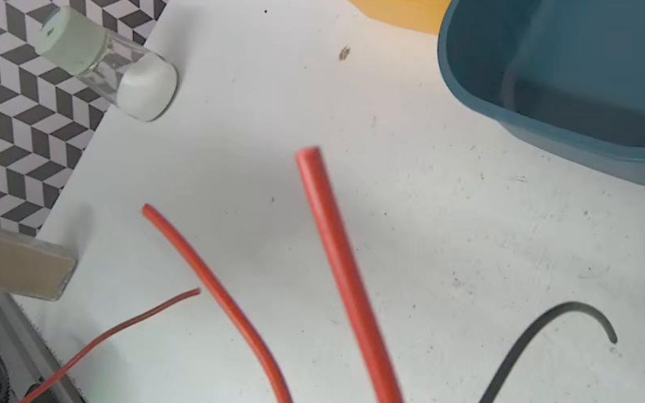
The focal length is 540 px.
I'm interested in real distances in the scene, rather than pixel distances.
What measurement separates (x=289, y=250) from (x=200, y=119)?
21.9 cm

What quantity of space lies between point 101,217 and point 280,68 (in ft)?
0.886

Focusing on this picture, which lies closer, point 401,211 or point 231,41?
point 401,211

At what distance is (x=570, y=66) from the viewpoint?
31.0 cm

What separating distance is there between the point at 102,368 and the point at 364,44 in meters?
0.350

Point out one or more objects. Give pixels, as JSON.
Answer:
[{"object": "thick red cable", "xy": [342, 261]}]

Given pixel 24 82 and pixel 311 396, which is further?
pixel 24 82

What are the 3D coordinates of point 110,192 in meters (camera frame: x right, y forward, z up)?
(-0.235, 0.642, 0.013)

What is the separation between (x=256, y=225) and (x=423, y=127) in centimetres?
16.0

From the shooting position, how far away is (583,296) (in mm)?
270

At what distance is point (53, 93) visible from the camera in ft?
2.204

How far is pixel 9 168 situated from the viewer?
668mm

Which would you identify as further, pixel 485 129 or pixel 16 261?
pixel 16 261

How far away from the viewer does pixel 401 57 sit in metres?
0.416

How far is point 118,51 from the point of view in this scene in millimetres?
547

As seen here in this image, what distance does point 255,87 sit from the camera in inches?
20.92

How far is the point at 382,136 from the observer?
40.3 centimetres

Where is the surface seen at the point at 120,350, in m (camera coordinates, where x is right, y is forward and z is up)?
(-0.170, 0.506, -0.117)
